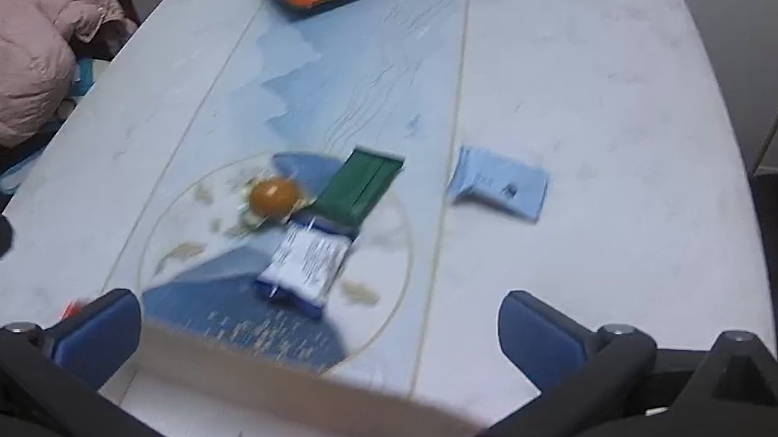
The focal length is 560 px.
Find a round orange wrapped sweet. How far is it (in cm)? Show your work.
Location: (274, 197)
Edges: (249, 205), (303, 191)
Size in pixels = √((303 - 249)² + (205 - 191)²) = 56 px
Physical size ≈ 5.0 cm
Distance = focal length × physical size / size in pixels = 560 × 5.0 / 56 = 50.0 cm
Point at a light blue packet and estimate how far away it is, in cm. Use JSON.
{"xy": [499, 184], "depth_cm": 47.6}
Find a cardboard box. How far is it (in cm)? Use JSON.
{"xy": [296, 393], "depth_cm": 32.3}
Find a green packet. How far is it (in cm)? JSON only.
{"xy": [360, 185], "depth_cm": 50.9}
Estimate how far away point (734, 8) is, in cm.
68.2
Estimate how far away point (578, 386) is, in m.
0.07
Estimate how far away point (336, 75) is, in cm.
64.1
